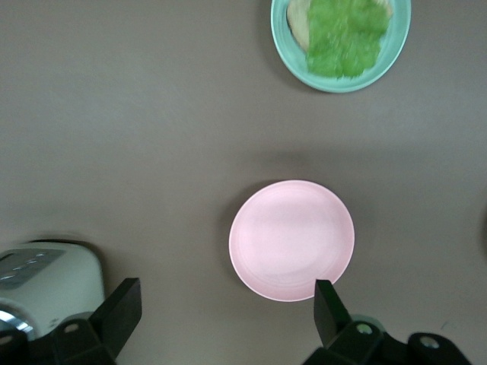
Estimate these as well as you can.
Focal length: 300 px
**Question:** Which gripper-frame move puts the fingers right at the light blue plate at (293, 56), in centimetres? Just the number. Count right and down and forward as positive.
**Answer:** [7.7, -22.3, 27.5]

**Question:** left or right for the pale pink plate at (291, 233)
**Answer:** right

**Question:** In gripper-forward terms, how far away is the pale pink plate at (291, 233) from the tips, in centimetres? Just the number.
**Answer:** 31.5

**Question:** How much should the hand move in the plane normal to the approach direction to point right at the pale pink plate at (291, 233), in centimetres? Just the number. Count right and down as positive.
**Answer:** [8.5, 4.4]

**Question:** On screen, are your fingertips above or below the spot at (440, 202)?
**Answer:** below

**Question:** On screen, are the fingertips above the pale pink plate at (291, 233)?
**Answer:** no

